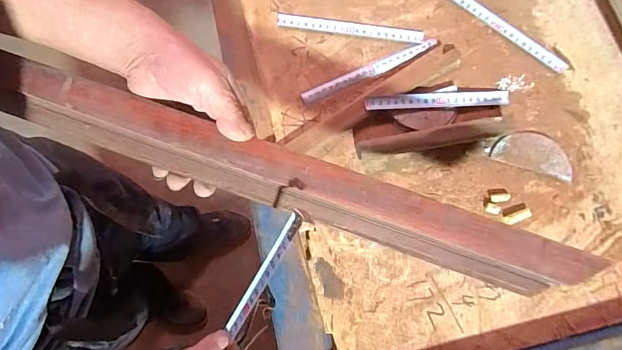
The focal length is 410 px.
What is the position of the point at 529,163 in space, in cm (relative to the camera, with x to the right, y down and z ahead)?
(26.7, -1.5, 52.6)

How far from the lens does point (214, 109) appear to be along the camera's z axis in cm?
32.4

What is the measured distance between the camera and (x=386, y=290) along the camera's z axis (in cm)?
47.4

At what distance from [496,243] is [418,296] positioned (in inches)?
5.82

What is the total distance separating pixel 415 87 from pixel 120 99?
0.357 meters

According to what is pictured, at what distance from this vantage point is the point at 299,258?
48.8cm

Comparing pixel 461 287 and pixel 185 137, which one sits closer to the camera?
pixel 185 137

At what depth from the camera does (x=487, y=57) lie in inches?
22.08

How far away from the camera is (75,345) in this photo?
18.83 inches

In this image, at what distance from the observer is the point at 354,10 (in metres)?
0.560

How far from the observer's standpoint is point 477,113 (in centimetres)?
52.7

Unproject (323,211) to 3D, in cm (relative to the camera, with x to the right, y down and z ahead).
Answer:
(1.0, 3.2, 35.8)

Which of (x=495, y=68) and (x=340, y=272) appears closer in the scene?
(x=340, y=272)

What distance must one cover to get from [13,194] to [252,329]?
0.254m

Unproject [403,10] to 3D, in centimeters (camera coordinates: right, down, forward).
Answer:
(12.7, -22.8, 57.0)

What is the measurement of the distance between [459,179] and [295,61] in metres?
0.256

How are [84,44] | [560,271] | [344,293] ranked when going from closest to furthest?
[84,44], [560,271], [344,293]

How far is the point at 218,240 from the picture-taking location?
120.4 cm

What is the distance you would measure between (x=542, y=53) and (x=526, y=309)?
33.1 cm

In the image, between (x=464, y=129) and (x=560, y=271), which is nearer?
(x=560, y=271)

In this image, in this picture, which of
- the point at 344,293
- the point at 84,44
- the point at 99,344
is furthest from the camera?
the point at 99,344

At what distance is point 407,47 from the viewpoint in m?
0.552

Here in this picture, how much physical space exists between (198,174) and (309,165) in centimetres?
9.8
